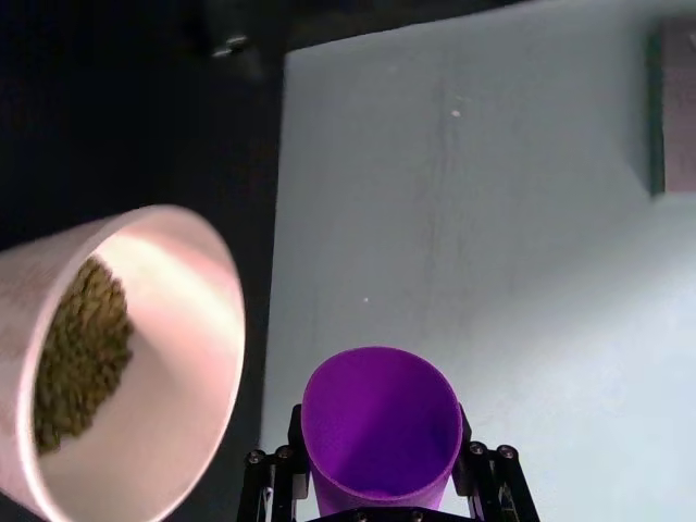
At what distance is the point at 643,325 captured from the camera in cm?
63.8

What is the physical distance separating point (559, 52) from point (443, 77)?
0.625ft

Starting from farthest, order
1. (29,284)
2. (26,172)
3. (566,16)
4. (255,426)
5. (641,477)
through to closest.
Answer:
(566,16) → (641,477) → (255,426) → (26,172) → (29,284)

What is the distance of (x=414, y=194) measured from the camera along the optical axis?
0.735m

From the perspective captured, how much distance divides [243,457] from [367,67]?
2.194 feet

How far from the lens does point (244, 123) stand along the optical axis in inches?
15.56

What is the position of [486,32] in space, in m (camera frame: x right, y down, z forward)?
(0.241, -0.396, 0.733)

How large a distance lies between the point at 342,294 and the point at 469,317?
21.7cm

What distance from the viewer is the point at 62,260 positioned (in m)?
0.137

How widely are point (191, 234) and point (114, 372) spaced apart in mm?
99

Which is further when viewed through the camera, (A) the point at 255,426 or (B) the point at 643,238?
(B) the point at 643,238

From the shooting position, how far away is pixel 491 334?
686 mm

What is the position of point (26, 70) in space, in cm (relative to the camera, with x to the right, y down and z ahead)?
(-15.2, -9.1, 20.2)

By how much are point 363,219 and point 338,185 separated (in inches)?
3.07

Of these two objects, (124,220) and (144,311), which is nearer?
(124,220)

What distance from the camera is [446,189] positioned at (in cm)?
72.4

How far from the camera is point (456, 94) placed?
0.735 meters

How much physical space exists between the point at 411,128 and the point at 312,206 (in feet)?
0.724

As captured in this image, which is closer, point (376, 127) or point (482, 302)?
point (482, 302)

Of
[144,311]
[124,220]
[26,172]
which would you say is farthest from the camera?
[144,311]

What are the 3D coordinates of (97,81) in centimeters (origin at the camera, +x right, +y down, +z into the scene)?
(-14.1, -10.2, 24.0)

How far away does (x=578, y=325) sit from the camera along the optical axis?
0.658 metres

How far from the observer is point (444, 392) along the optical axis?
14.8cm
